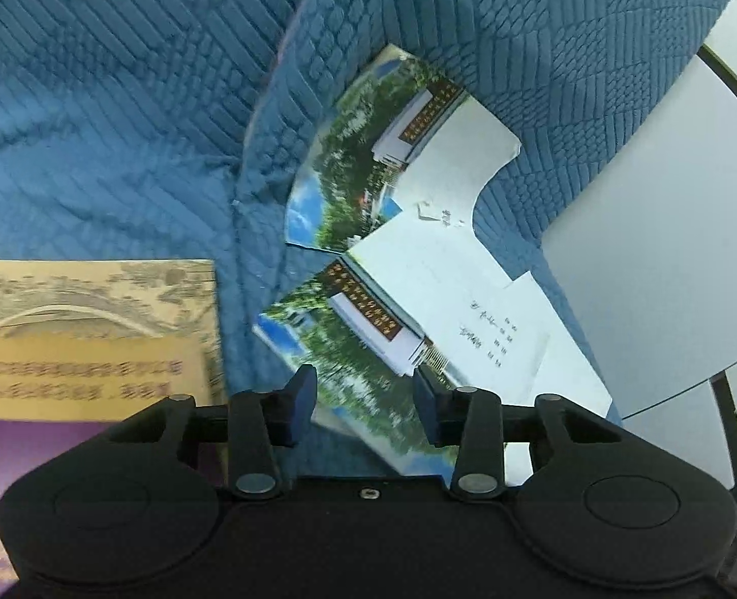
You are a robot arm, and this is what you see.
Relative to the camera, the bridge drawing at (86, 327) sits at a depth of 15 cm.
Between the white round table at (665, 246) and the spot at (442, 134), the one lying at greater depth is the white round table at (665, 246).
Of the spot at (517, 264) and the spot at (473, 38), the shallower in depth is the spot at (473, 38).
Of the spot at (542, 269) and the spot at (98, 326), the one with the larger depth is the spot at (542, 269).
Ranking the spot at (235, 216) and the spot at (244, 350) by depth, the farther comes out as the spot at (235, 216).
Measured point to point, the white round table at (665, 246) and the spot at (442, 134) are 33 cm apart.
